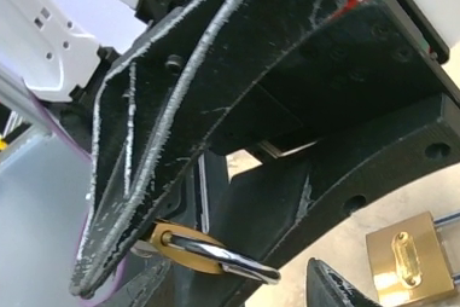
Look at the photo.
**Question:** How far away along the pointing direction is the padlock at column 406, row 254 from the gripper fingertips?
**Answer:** approx. 0.087 m

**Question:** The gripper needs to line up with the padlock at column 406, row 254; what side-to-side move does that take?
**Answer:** right: 0.104 m

